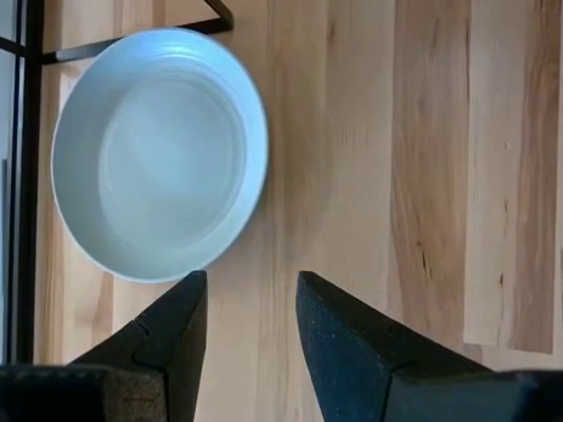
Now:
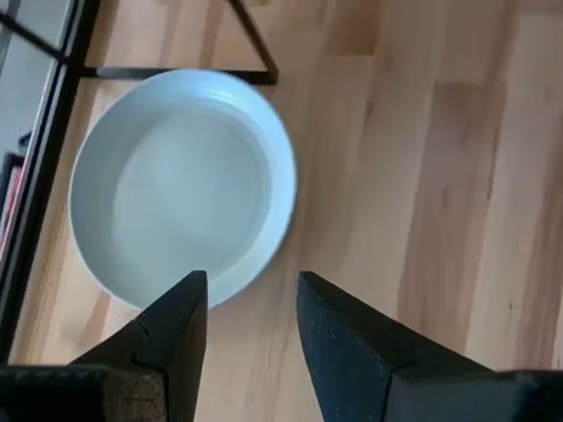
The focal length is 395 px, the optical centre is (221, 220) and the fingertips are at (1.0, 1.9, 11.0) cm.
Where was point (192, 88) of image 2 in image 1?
[151, 50]
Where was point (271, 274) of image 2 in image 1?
[260, 221]
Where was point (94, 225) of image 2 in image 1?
[82, 209]
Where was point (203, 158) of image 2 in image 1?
[175, 121]
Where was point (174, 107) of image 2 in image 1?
[137, 74]
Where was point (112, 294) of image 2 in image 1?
[112, 272]
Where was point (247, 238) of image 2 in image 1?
[229, 193]
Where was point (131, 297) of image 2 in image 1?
[129, 270]
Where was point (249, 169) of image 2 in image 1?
[220, 123]
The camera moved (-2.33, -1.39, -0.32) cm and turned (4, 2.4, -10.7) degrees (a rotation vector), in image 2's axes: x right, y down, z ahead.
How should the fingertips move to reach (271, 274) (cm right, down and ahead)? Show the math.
Match in image 1: (260, 221)
Lens distortion: small
Corrected for the turn = (260, 221) rotated by (-4, -2.4, 10.7) degrees = (240, 254)
Disparity in x = 240 − 271 = -31 px
Pixels from centre = 240 − 221 = 19 px
Depth = (focal length × move right − pixels from centre × move ahead) ÷ disparity = (395 × (-2.33) − 19 × (-0.32)) ÷ (-31) = (-920.35 − (-6.08)) ÷ (-31) = -914.27 ÷ (-31) = 29.5 cm
Right of the camera = (x − centre x) × depth ÷ focal length = (271 − 221) × 29.5 ÷ 395 = 3.7 cm
Down from the camera = (y − centre y) × depth ÷ focal length = (274 − 220) × 29.5 ÷ 395 = 4.0 cm
Offset = (right, down, depth) − fingertips = (3.7, 4.0, 29.5) − (1.0, 1.9, 11.0) = (2.7, 2.1, 18.5) cm
Between the fingers? no
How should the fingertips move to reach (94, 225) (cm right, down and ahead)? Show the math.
Match in image 1: (82, 209)
Lens distortion: small
Corrected for the turn = (82, 209) rotated by (-4, -2.4, 10.7) degrees = (65, 209)
Disparity in x = 65 − 94 = -29 px
Pixels from centre = 65 − 221 = -156 px
Depth = (focal length × move right − pixels from centre × move ahead) ÷ disparity = (395 × (-2.33) − (-156) × (-0.32)) ÷ (-29) = (-920.35 − 49.92) ÷ (-29) = -970.27 ÷ (-29) = 33.5 cm
Right of the camera = (x − centre x) × depth ÷ focal length = (94 − 221) × 33.5 ÷ 395 = -10.8 cm
Down from the camera = (y − centre y) × depth ÷ focal length = (225 − 220) × 33.5 ÷ 395 = 0.4 cm
Offset = (right, down, depth) − fingertips = (-10.8, 0.4, 33.5) − (1.0, 1.9, 11.0) = (-11.8, -1.5, 22.5) cm
Between the fingers? no
